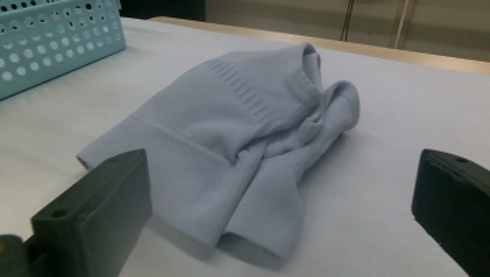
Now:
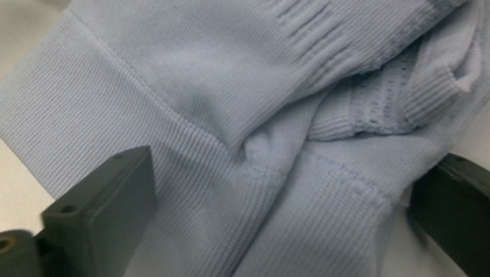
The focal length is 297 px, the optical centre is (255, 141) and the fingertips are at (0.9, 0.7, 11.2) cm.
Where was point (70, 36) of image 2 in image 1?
[138, 122]
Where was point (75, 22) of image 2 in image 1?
[141, 117]
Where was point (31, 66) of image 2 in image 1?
[114, 136]
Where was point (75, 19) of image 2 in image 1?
[141, 116]
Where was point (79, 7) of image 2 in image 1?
[144, 111]
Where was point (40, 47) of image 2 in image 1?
[119, 128]
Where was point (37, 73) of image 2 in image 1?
[118, 138]
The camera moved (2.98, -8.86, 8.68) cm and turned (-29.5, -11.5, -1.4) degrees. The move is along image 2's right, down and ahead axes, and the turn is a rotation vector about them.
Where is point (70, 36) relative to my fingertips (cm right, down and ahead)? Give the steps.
Match in image 1: (138, 122)
Lens distortion: small
With the camera's turn undone = (138, 122) rotated by (29.5, 11.5, 1.4) degrees = (191, -49)
Shift in x = 191 - 70 = 121 px
Pixels from centre = 191 - 255 = -64 px
Depth = (focal length · move right - pixels from centre · move ahead) / shift = (297 · 2.98 - (-64) · 8.68) / 121 = (885.06 - (-555.52)) / 121 = 1440.58 / 121 = 11.9 cm
Right of the camera = (x - centre x) · depth / focal length = (70 - 255) · 11.9 / 297 = -7.4 cm
Down from the camera = (y - centre y) · depth / focal length = (36 - 141) · 11.9 / 297 = -4.2 cm
Offset = (right, down, depth) - fingertips = (-7.4, -4.2, 11.9) - (0.9, 0.7, 11.2) = (-8.3, -4.9, 0.7) cm
If I closed now, would that point be between the fingertips? no
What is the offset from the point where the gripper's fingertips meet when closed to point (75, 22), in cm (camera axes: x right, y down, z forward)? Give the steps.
Match in image 1: (141, 117)
Lens distortion: small
With the camera's turn undone = (141, 117) rotated by (29.5, 11.5, 1.4) degrees = (194, -56)
Shift in x = 194 - 75 = 119 px
Pixels from centre = 194 - 255 = -61 px
Depth = (focal length · move right - pixels from centre · move ahead) / shift = (297 · 2.98 - (-61) · 8.68) / 119 = (885.06 - (-529.48)) / 119 = 1414.54 / 119 = 11.9 cm
Right of the camera = (x - centre x) · depth / focal length = (75 - 255) · 11.9 / 297 = -7.2 cm
Down from the camera = (y - centre y) · depth / focal length = (22 - 141) · 11.9 / 297 = -4.8 cm
Offset = (right, down, depth) - fingertips = (-7.2, -4.8, 11.9) - (0.9, 0.7, 11.2) = (-8.1, -5.5, 0.7) cm
If I closed now, would that point be between the fingertips? no
